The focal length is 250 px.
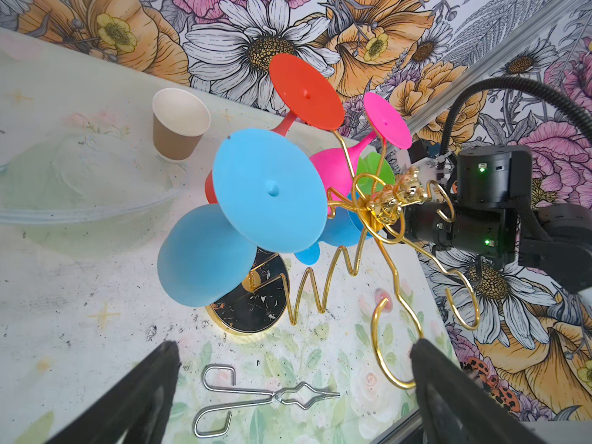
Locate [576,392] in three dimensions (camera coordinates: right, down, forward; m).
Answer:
(0.636, 0.360, 0.578)

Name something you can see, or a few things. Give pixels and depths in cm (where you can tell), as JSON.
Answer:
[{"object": "paper cup", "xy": [178, 123], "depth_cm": 39.5}, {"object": "light-blue glass", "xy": [204, 257]}]

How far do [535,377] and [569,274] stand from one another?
584mm

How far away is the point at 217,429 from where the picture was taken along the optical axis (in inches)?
13.49

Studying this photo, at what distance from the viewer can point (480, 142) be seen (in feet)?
2.374

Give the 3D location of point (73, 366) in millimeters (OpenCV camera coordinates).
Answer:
(-253, 154, 290)

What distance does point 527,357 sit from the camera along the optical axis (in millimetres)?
643

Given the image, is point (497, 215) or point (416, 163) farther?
point (416, 163)

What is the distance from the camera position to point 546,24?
1.990ft

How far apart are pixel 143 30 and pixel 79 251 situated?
1.254 ft

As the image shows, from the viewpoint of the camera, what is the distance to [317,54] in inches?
22.38

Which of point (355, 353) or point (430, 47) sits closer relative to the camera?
point (355, 353)

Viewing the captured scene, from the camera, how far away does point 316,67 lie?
1.965ft

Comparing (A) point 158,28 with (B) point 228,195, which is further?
(A) point 158,28

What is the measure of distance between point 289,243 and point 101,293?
32.2 cm

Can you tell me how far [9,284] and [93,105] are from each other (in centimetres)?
27.9

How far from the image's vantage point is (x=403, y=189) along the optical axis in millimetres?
200

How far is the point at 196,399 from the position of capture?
341mm
